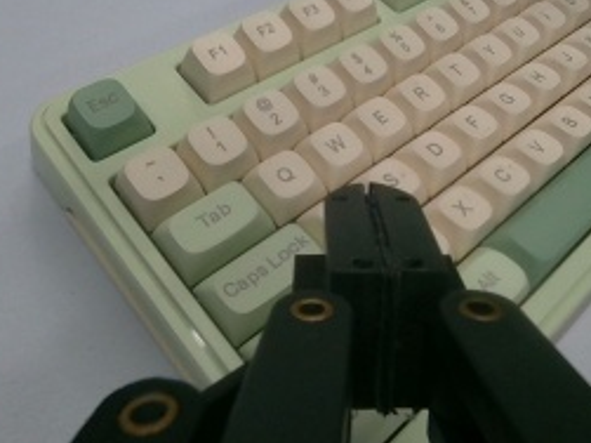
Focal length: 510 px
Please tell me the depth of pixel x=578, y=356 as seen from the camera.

0.151 metres.

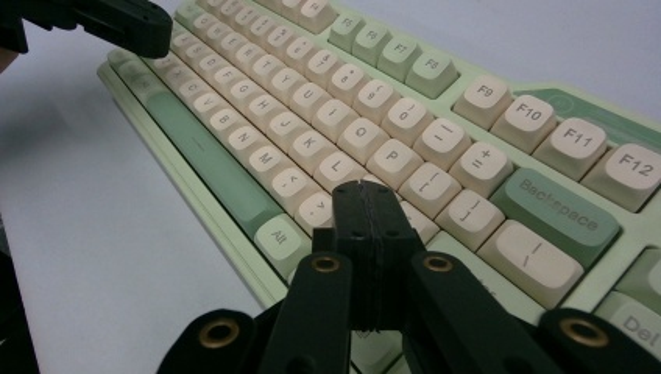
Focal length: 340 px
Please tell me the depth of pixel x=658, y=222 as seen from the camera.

0.110 metres.

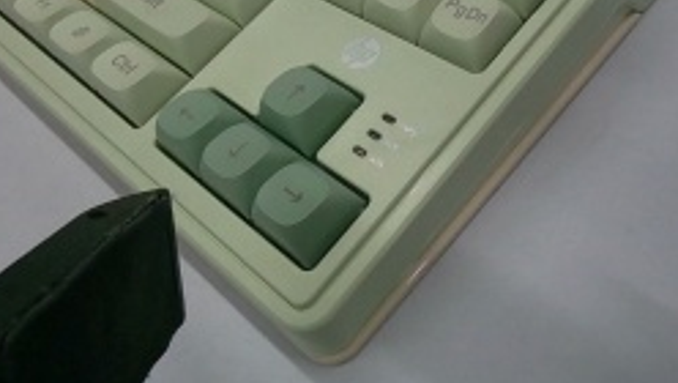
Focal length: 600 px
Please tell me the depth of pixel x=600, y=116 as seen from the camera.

0.144 metres.

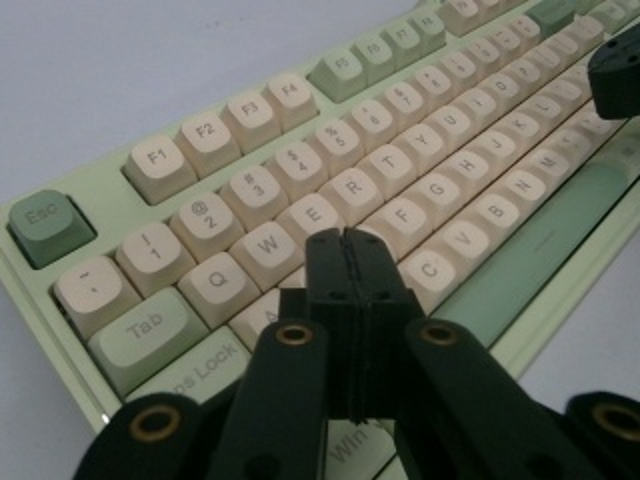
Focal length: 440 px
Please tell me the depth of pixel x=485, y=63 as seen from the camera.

0.199 metres.

